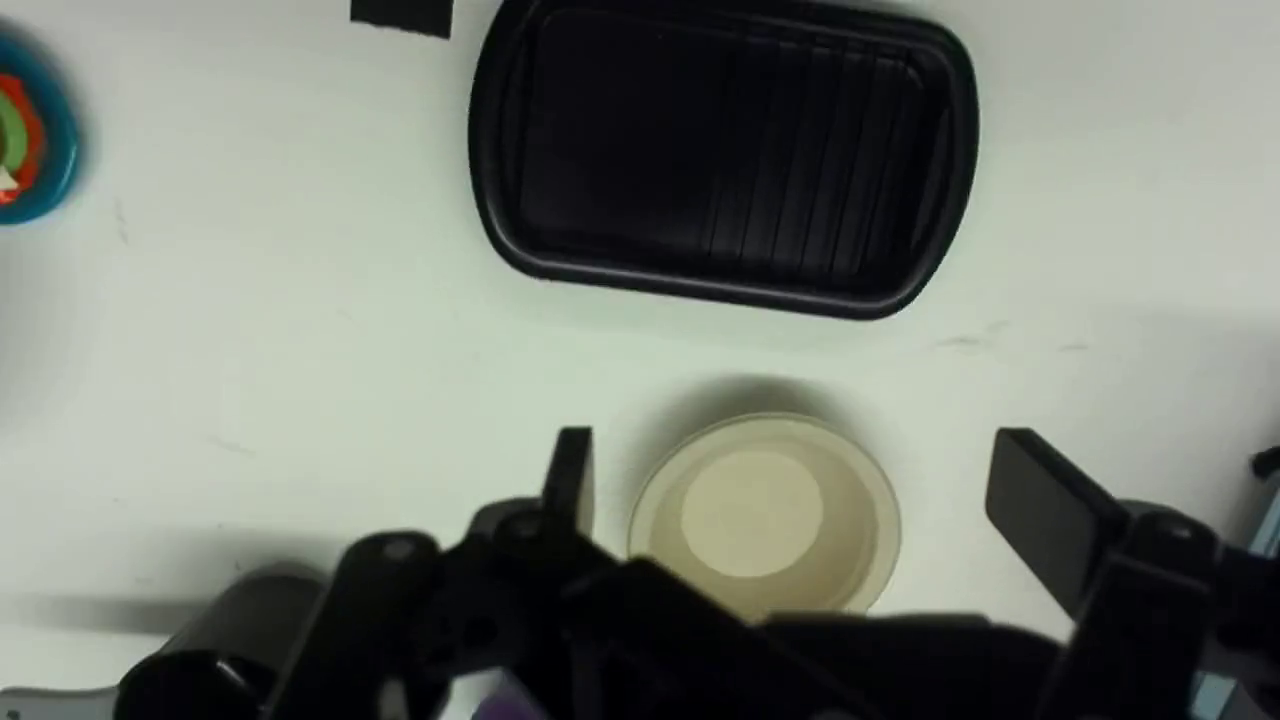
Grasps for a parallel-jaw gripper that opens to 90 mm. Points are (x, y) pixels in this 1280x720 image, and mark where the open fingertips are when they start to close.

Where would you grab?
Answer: [[808, 487], [887, 451]]

